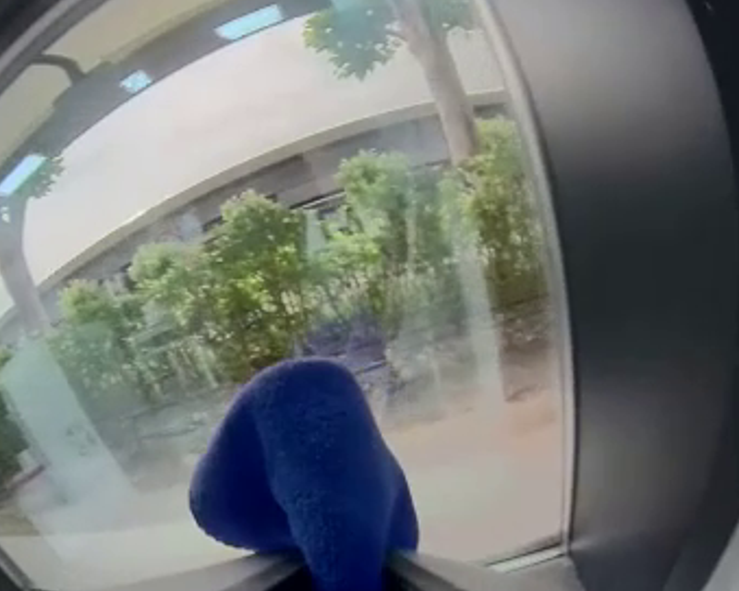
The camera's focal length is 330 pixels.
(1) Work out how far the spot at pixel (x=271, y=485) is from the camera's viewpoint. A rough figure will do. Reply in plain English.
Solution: Seen from the camera, the spot at pixel (x=271, y=485) lies at a depth of 0.09 m.
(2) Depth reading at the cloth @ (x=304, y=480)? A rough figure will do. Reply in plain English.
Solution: Looking through the camera, the cloth @ (x=304, y=480) is about 0.08 m away.
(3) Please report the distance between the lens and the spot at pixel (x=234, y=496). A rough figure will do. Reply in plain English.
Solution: Along the camera's viewing axis, the spot at pixel (x=234, y=496) is 0.09 m out.
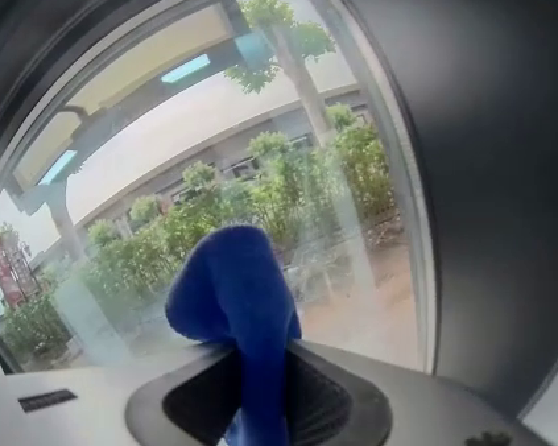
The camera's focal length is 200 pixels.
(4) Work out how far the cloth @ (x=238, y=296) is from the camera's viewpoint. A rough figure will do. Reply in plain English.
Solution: Seen from the camera, the cloth @ (x=238, y=296) lies at a depth of 0.09 m.
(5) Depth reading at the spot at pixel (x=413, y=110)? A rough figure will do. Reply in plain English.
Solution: Looking through the camera, the spot at pixel (x=413, y=110) is about 0.11 m away.
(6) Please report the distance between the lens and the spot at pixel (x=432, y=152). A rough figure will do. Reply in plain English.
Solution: Along the camera's viewing axis, the spot at pixel (x=432, y=152) is 0.11 m out.
